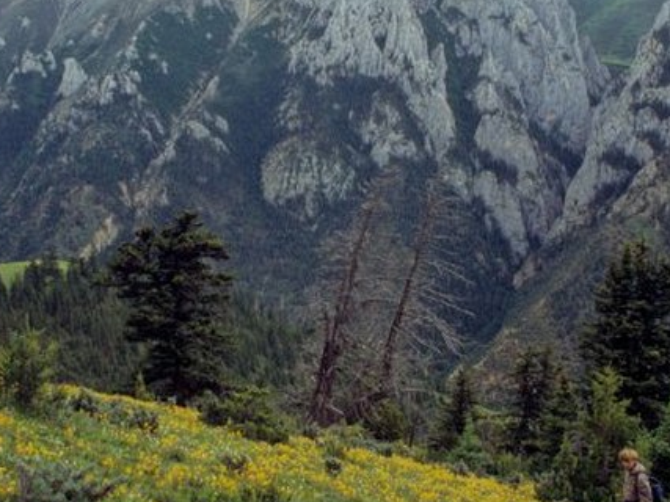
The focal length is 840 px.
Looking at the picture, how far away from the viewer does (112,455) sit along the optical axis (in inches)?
595

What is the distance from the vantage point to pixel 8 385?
17.1 metres

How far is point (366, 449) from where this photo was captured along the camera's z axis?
26263 mm

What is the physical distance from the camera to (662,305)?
143ft

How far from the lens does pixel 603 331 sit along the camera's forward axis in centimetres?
4430

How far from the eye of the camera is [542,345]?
5526 cm

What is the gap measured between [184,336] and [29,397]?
21.4 meters

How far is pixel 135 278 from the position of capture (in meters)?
38.9

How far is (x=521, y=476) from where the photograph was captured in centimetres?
2974

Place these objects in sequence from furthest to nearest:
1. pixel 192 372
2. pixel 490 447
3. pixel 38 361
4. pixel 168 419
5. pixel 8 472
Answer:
pixel 490 447, pixel 192 372, pixel 168 419, pixel 38 361, pixel 8 472

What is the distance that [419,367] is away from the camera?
1517 inches

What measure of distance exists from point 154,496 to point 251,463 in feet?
12.7

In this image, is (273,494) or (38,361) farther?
(38,361)

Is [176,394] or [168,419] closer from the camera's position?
[168,419]

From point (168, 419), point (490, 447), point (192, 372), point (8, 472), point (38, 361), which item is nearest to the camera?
point (8, 472)

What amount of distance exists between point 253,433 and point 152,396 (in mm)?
13173

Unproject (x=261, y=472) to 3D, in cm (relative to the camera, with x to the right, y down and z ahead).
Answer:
(-141, 425, 1613)

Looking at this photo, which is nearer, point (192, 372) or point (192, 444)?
point (192, 444)

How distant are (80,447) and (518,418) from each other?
41.8 meters

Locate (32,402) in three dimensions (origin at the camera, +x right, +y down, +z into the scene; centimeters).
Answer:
(-615, 308, 1710)

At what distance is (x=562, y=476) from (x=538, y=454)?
19.6 m

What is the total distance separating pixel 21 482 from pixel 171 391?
29.2m

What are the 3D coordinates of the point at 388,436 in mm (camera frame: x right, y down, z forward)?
(2323, 8097, 36606)
